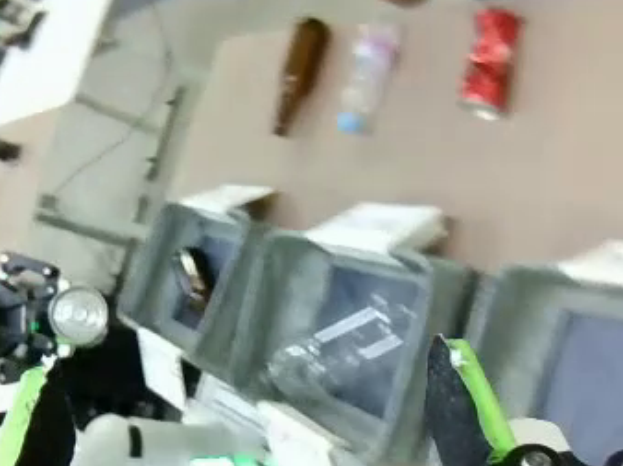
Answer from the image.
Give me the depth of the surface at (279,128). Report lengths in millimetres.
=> 1024 millimetres
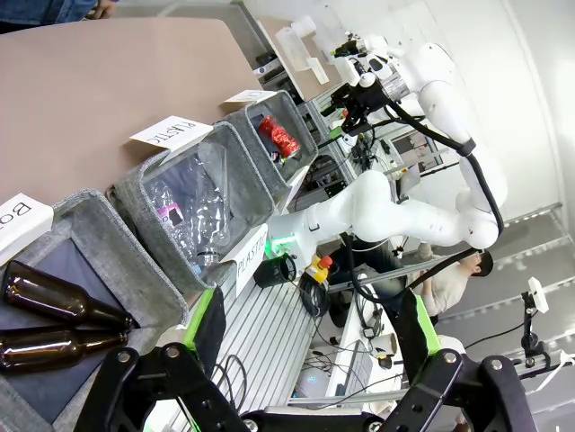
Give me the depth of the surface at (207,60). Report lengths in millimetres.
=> 811 millimetres
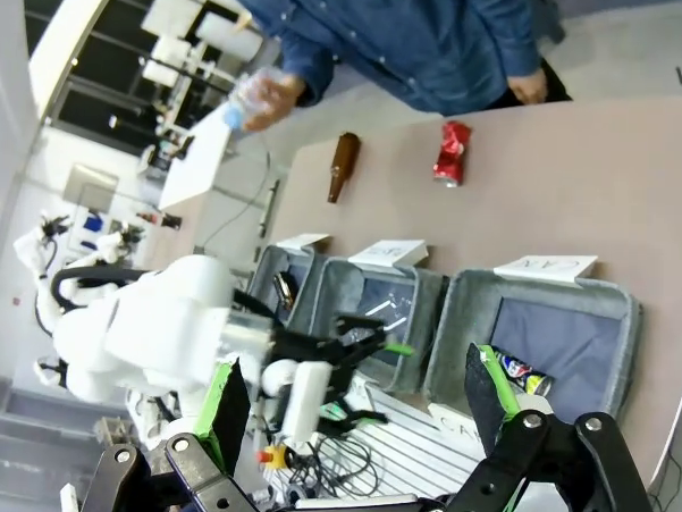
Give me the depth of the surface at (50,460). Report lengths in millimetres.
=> 3368 millimetres
